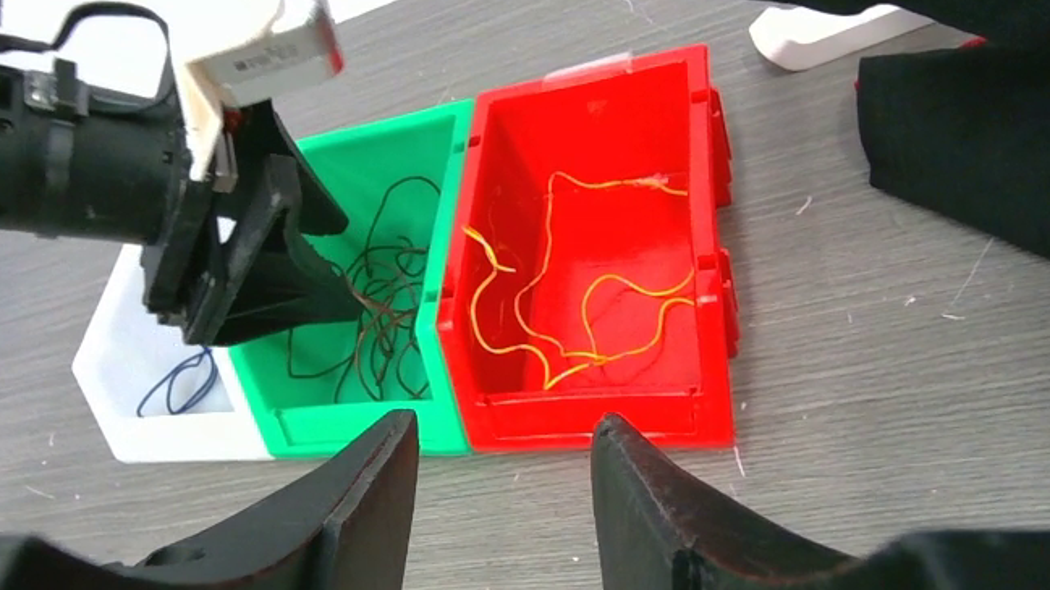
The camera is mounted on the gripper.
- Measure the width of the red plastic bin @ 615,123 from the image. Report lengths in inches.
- About 4.7 inches.
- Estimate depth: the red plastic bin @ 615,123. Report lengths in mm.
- About 363 millimeters.
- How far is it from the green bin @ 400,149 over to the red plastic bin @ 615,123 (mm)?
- About 123 millimeters.
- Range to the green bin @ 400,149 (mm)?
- About 400 millimeters.
